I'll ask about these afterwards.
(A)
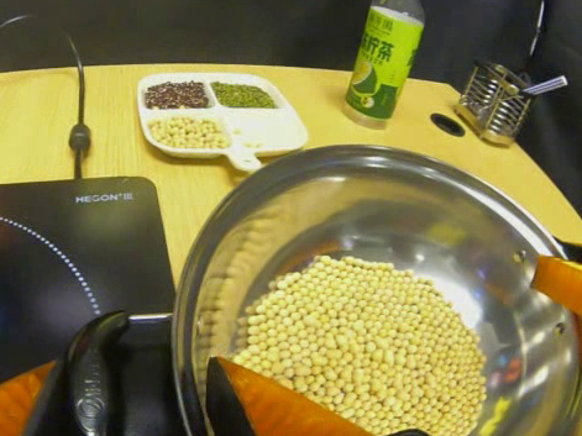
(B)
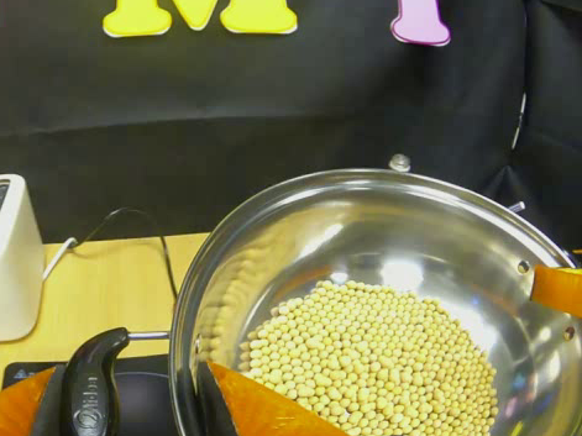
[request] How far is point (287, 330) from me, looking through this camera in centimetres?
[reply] 22.5 centimetres
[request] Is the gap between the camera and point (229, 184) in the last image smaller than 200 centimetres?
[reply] yep
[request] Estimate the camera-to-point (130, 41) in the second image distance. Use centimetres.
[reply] 53.5 centimetres
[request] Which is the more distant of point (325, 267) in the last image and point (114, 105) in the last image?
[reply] point (114, 105) in the last image
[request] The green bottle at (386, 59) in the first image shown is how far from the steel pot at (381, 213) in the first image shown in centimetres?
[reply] 19.4 centimetres
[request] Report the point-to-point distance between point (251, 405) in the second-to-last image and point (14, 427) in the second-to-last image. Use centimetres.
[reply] 7.1 centimetres
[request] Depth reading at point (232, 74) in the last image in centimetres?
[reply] 64.9 centimetres
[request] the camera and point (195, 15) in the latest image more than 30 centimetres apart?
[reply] yep
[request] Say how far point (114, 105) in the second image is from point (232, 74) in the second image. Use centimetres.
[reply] 21.7 centimetres
